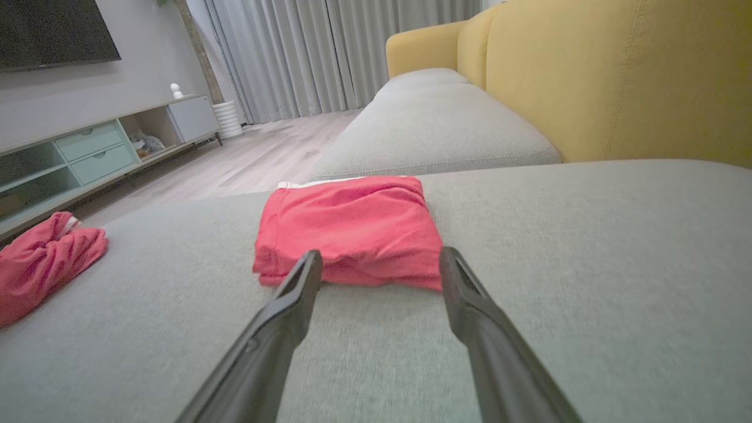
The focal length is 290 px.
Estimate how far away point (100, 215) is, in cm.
173.7
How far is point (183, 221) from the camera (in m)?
0.430
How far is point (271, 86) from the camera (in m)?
3.563
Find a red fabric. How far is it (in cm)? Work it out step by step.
Position in the image: (359, 219)
Endpoints: (259, 228), (438, 234)
Apparent size = sqrt((438 - 259)^2 + (234 - 228)^2) = 179 px
Physical size: about 16.5 cm
Distance from the camera = focal length * physical size / apparent size = 290 * 16.5 / 179 = 26.7 cm
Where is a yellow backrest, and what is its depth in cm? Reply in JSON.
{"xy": [623, 72], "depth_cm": 44.5}
